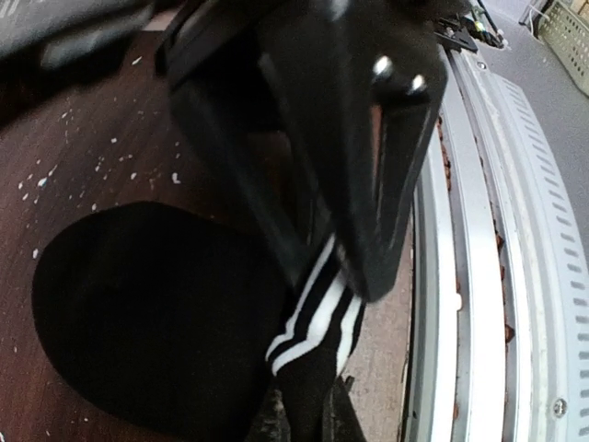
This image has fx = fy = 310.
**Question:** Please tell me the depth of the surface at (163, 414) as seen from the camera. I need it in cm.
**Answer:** 8.6 centimetres

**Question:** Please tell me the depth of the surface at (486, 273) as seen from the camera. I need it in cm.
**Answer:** 13.3 centimetres

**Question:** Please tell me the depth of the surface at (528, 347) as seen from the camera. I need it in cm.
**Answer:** 11.6 centimetres

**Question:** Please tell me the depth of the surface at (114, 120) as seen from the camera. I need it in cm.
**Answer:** 14.1 centimetres

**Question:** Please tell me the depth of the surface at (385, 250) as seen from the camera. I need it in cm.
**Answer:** 8.1 centimetres

